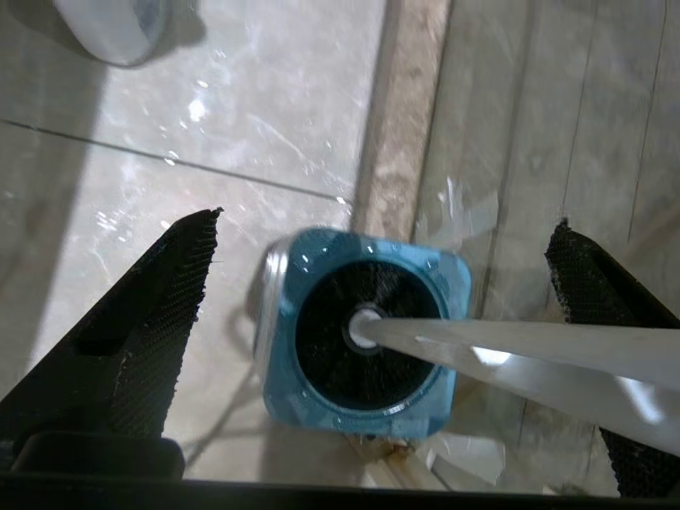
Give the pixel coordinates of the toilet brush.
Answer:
(557, 360)

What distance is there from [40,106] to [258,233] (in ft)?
0.649

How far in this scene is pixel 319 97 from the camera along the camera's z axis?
0.410 meters

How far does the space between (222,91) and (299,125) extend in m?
0.072

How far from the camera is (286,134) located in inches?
15.86

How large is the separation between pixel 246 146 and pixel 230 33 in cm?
9.8

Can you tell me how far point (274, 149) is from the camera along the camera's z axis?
1.314 ft

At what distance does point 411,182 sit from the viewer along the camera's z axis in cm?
37.1

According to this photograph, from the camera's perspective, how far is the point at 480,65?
15.12 inches

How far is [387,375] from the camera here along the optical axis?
24.4 cm

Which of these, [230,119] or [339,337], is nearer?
[339,337]

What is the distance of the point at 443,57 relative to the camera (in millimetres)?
370

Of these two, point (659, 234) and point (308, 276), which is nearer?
point (308, 276)

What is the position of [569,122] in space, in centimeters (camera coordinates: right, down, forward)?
(22.5, -13.0, 44.6)

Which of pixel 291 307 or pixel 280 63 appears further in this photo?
pixel 280 63

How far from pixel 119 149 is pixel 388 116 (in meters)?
0.221

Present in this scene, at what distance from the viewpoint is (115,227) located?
372 mm

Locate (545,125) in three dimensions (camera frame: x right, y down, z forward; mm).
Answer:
(198, -125, 439)
